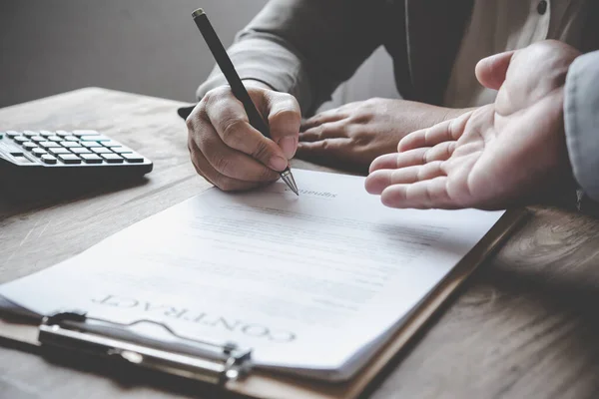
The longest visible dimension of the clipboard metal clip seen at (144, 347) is 0.102 metres.
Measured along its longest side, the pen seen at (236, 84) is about 0.144 metres.
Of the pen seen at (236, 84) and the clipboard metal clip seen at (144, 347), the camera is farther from the pen.
